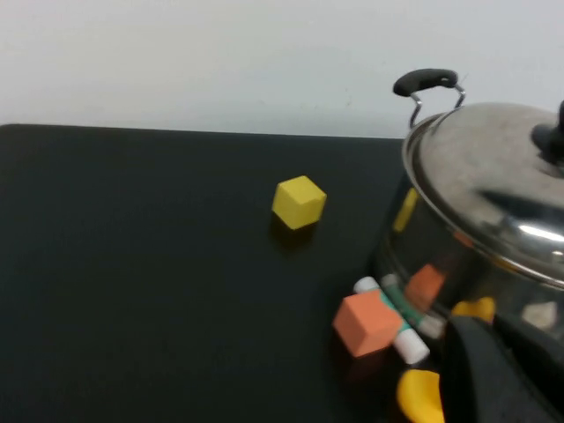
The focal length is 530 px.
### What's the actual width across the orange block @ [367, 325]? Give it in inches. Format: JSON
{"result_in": 2}

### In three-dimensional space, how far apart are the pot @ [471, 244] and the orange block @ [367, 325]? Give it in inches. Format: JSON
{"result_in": 4}

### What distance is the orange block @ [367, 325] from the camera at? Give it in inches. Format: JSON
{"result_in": 17}

